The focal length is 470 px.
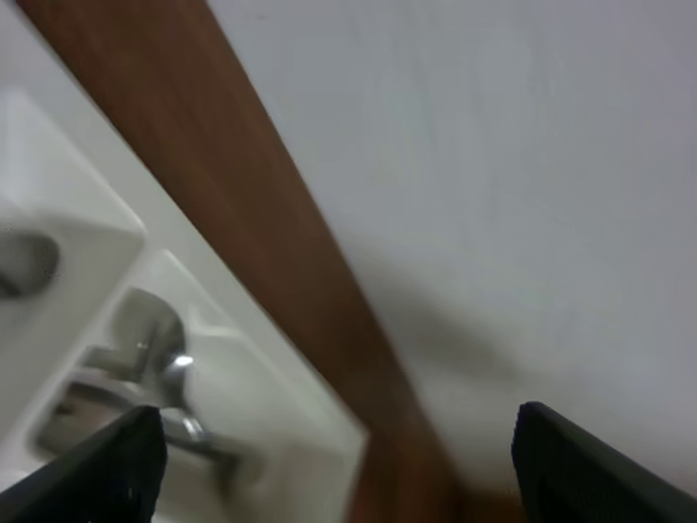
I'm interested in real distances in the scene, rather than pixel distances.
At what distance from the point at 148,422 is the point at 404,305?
0.441m

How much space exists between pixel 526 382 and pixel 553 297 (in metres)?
0.172

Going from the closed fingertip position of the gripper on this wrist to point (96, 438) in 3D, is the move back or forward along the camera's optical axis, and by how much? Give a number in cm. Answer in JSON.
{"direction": "back", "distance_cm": 1.8}

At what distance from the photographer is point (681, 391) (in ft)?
1.678

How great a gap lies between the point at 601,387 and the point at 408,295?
257 mm

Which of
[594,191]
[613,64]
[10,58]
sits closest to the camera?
[10,58]

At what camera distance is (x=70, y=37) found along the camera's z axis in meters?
0.231

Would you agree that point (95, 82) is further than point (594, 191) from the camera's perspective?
No

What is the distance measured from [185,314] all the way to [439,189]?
22.9cm

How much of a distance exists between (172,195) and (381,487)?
403 millimetres

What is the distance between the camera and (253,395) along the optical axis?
315 millimetres

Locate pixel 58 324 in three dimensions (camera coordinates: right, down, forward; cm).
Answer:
(-11.5, 2.5, 18.4)

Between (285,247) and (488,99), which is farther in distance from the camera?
(285,247)

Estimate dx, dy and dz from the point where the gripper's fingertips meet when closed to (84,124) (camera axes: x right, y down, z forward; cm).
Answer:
(-10.2, -8.8, 8.8)

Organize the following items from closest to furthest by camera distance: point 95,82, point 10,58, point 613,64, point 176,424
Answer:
point 10,58
point 95,82
point 176,424
point 613,64

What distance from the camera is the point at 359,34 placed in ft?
1.010

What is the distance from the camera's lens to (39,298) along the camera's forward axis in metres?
0.192

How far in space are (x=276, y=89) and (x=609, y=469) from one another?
1.122 feet

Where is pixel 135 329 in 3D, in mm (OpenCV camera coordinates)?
(-108, 34, 237)

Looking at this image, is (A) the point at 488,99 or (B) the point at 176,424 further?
(A) the point at 488,99

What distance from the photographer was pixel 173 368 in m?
0.260

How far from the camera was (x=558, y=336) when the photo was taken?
49.2cm

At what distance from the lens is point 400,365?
0.591 meters

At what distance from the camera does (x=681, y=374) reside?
488mm

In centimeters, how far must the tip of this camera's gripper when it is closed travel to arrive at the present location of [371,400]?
43.0

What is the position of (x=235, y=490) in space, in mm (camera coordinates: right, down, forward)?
(-76, 155, 316)

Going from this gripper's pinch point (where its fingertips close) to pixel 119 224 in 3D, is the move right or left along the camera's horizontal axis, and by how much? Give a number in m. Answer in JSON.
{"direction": "left", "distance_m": 0.098}
